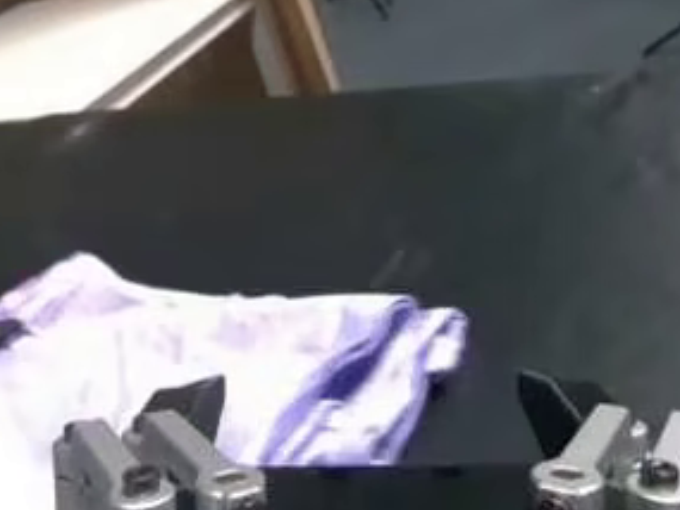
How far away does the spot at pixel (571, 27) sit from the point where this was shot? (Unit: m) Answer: It's 2.740 m away.
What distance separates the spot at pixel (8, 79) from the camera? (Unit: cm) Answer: Maybe 115.2 cm.
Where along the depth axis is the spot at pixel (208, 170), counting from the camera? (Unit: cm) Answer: About 68.0 cm from the camera.
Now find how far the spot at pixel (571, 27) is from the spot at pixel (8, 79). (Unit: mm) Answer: Looks like 2132 mm.
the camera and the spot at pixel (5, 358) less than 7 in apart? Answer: Nope.
